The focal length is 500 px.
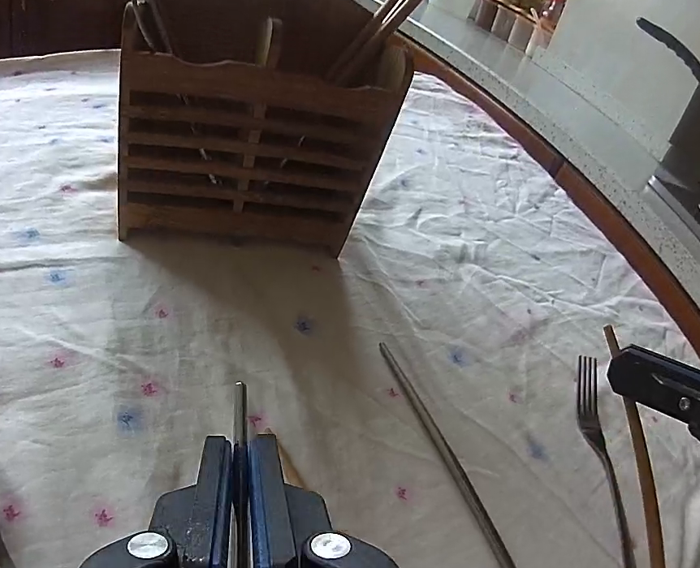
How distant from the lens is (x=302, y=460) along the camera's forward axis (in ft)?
0.700

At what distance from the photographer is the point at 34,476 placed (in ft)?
0.521

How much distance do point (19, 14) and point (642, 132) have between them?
1.342 metres

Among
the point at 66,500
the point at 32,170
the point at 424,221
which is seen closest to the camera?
the point at 66,500

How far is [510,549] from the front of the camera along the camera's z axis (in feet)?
0.709

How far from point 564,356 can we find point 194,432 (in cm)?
26.2

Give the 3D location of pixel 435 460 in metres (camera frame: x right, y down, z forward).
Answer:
(0.046, 0.086, 0.239)

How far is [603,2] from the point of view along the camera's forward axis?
781 mm

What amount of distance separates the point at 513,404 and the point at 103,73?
45.8 centimetres

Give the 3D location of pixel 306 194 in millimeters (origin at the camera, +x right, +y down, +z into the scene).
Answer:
(-24, -52, 289)

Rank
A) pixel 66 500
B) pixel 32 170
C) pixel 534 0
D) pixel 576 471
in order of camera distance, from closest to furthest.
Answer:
1. pixel 66 500
2. pixel 576 471
3. pixel 32 170
4. pixel 534 0

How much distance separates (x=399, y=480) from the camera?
0.223m

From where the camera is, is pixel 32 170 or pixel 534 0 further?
pixel 534 0

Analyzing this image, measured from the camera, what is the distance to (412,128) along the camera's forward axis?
1.753 ft

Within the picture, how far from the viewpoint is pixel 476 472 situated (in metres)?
0.242

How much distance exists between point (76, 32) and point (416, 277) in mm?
1126

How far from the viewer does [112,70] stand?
42.8cm

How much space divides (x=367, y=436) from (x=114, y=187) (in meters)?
0.224

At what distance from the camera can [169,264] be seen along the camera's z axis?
0.269 meters

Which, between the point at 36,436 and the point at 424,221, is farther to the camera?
the point at 424,221

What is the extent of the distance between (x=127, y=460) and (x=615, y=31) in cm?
102.8

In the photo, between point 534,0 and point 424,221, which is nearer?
point 424,221

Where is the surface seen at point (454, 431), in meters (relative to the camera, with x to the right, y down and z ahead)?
(0.058, 0.076, 0.257)
